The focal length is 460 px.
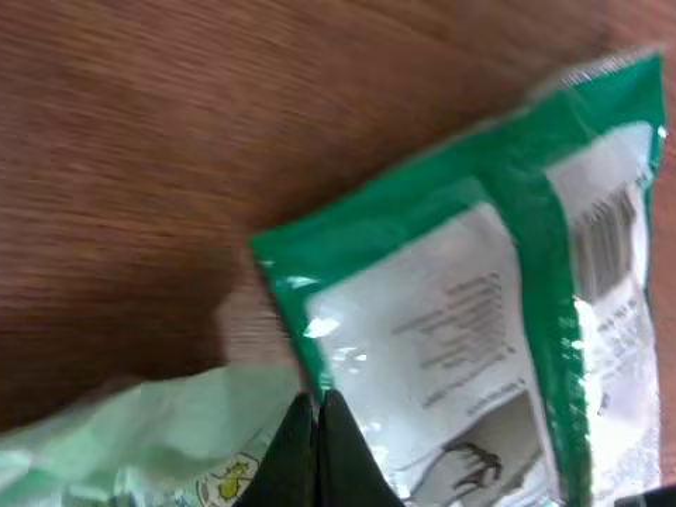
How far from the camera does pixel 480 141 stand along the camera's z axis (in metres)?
0.127

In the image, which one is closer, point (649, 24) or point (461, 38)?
point (461, 38)

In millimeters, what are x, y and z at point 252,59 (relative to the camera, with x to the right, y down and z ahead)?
(-19, -44, 103)

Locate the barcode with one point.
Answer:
[610,231]

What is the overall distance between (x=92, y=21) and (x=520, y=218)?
0.368 feet

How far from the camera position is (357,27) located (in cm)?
11.2

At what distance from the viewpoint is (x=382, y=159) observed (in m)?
0.123

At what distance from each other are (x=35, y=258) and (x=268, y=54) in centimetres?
6.7

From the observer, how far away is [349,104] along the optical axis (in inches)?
4.56

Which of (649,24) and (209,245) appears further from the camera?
(649,24)

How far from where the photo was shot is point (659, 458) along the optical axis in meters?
0.231

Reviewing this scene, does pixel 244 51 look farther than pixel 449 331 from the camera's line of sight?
No

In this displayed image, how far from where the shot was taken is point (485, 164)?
124mm

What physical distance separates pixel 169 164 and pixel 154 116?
10 millimetres

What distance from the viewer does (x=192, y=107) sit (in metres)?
0.099

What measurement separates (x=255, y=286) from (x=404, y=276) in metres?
0.039

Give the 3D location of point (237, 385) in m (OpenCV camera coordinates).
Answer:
(-0.025, 0.033, 0.112)

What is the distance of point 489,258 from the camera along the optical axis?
128 millimetres
